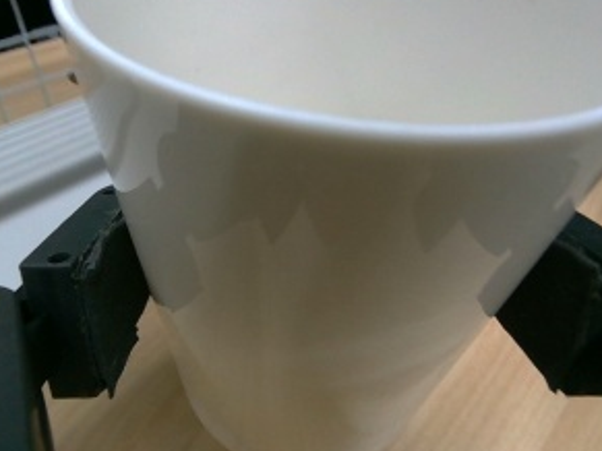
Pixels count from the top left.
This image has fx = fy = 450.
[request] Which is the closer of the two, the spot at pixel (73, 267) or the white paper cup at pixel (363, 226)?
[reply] The white paper cup at pixel (363, 226).
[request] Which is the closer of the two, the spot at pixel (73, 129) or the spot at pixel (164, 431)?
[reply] The spot at pixel (164, 431).
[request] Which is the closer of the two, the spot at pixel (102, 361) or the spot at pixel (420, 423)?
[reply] The spot at pixel (102, 361).
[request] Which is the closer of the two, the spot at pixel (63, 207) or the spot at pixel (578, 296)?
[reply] The spot at pixel (578, 296).
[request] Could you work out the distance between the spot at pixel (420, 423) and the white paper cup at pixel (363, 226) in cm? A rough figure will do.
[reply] They're about 14 centimeters apart.
